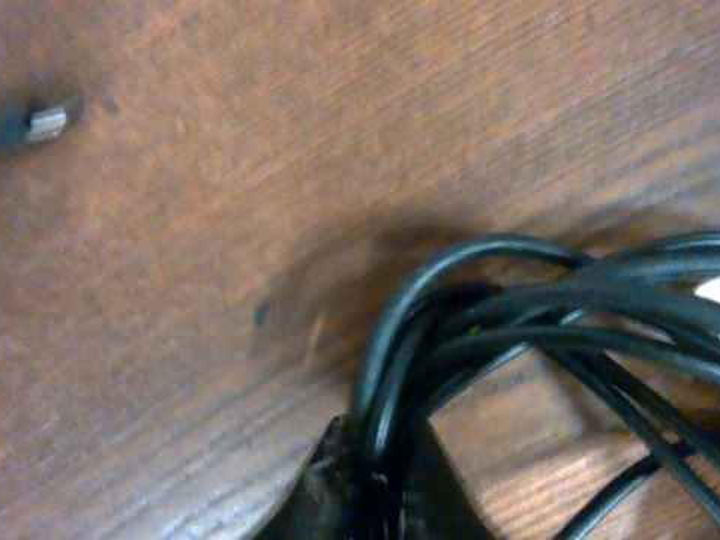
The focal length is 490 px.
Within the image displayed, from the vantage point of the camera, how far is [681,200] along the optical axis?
0.309 ft

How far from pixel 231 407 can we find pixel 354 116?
0.219 ft

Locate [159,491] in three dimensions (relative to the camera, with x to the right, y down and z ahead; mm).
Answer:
(-44, 49, 110)

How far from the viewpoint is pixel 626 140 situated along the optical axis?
9.5 centimetres

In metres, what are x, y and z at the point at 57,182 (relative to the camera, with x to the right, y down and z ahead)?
(-0.064, -0.019, 0.108)

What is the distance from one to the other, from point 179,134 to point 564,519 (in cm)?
11.6

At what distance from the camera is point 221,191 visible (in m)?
0.104

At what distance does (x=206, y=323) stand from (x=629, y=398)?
0.089 meters

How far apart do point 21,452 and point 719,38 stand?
0.172m

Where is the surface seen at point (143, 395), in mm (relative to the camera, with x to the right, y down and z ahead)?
(-47, 27, 109)

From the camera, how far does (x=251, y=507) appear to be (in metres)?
0.108

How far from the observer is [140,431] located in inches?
4.30

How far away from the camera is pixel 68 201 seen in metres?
0.108

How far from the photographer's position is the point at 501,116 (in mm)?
97

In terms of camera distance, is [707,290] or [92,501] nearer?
[707,290]

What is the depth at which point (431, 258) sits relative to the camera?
97 millimetres

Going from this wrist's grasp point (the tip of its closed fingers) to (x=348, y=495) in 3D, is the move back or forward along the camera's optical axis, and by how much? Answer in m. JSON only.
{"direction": "back", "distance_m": 0.030}

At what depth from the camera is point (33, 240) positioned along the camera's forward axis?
0.109 m

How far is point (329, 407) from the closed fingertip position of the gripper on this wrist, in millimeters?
16

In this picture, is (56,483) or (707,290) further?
(56,483)

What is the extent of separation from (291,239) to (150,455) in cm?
5.7

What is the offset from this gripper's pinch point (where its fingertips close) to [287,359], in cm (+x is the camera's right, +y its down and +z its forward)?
(-2.1, -1.5, 1.0)

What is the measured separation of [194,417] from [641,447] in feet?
0.314

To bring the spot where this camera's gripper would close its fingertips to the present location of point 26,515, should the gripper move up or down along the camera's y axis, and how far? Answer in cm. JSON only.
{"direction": "down", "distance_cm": 2.1}
